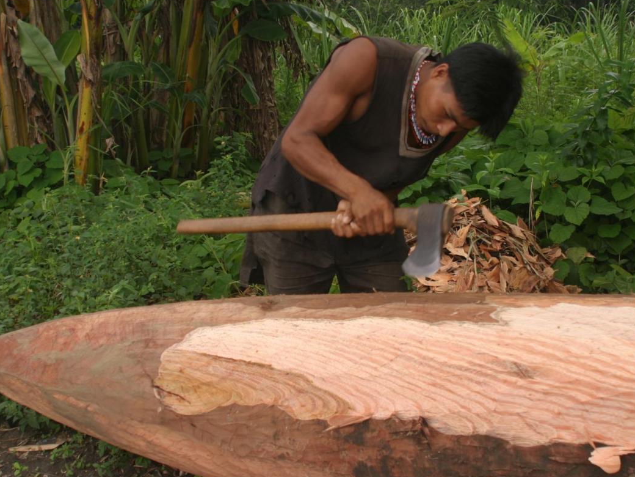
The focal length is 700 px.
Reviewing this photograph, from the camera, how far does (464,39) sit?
6.27 m

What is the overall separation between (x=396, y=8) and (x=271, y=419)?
10524 mm

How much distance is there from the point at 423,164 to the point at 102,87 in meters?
2.69

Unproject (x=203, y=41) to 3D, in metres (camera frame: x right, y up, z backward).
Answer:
(-0.81, 1.41, -5.01)

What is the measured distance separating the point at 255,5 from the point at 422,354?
367 cm

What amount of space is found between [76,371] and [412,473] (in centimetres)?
112

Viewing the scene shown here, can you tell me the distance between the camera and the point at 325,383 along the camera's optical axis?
177 cm

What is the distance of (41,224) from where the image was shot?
11.6 feet

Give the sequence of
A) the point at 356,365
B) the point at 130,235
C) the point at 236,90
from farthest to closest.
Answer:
1. the point at 236,90
2. the point at 130,235
3. the point at 356,365

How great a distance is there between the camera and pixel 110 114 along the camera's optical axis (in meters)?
4.53

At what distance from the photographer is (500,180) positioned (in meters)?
3.83

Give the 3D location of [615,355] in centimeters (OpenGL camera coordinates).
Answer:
(68, -27, -157)

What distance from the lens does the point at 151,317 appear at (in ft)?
7.14

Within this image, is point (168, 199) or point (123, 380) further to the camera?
point (168, 199)

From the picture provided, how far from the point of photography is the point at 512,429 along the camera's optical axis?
156 centimetres

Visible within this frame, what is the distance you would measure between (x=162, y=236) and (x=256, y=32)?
1838 millimetres

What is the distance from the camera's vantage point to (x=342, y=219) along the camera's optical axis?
79.5 inches

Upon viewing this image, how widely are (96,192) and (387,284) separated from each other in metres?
2.57

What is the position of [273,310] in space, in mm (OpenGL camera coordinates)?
(-129, -212, -2048)

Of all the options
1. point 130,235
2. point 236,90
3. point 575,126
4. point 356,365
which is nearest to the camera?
point 356,365

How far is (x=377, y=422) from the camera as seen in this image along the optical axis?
1684mm

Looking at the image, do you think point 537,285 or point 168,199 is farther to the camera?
point 168,199

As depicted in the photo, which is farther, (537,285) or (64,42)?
(64,42)
